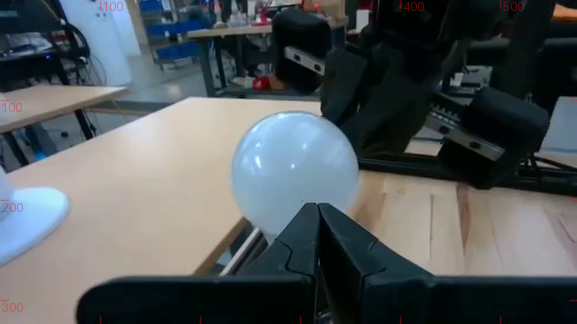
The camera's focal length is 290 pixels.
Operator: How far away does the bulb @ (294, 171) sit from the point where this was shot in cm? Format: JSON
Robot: {"value_cm": 13.1}
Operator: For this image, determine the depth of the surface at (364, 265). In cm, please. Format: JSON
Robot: {"value_cm": 6.1}
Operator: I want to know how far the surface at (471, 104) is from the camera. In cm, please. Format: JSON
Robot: {"value_cm": 17.3}
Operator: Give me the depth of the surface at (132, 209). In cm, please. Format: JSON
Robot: {"value_cm": 59.6}
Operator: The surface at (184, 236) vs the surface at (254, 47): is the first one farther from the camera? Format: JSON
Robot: {"value": false}
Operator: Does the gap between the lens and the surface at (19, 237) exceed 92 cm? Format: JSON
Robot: {"value": false}
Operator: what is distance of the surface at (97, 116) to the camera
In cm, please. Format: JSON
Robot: {"value_cm": 349.7}
